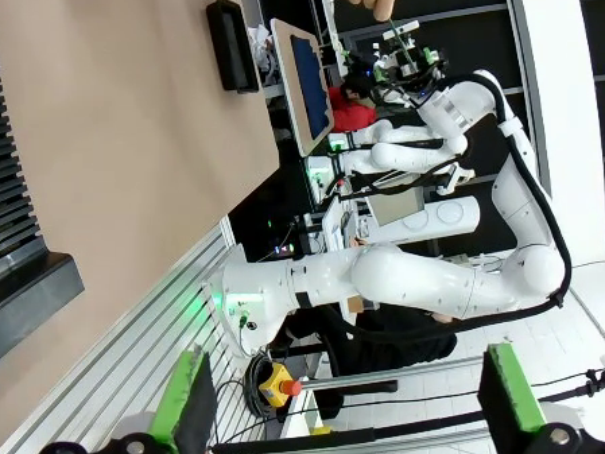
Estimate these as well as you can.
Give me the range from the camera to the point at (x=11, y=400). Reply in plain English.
The range from the camera to the point at (x=11, y=400) is 0.297 meters.

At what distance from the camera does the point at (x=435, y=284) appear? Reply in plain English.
The camera sees the point at (x=435, y=284) at a depth of 0.917 meters.

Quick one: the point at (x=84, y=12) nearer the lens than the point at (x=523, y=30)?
yes

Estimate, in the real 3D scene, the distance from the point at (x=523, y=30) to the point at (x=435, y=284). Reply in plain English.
Measured in 3D, the distance from the point at (x=523, y=30) to the point at (x=435, y=284) is 4.191 meters.

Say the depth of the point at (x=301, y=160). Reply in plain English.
The camera is separated from the point at (x=301, y=160) by 1.995 meters.

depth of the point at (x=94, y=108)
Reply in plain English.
Measured from the camera, the point at (x=94, y=108) is 0.471 meters away.

